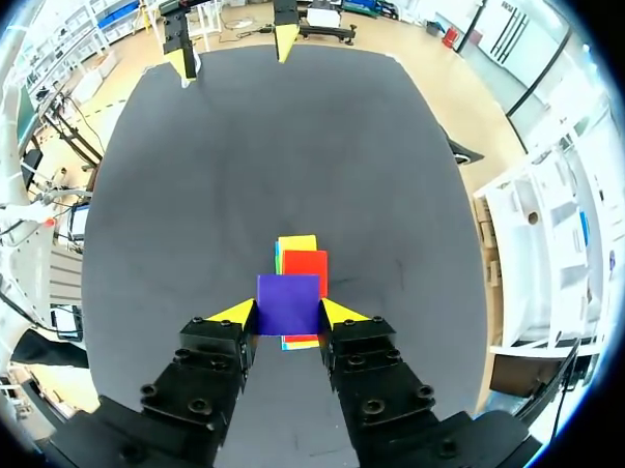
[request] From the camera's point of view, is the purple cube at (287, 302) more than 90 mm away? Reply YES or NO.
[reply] YES
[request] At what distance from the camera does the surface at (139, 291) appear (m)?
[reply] 0.218 m
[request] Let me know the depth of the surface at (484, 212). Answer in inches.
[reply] 47.9 in
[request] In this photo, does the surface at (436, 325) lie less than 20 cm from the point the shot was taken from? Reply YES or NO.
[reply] NO
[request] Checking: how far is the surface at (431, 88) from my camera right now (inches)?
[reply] 63.6 in
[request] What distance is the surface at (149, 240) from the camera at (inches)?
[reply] 9.3 in
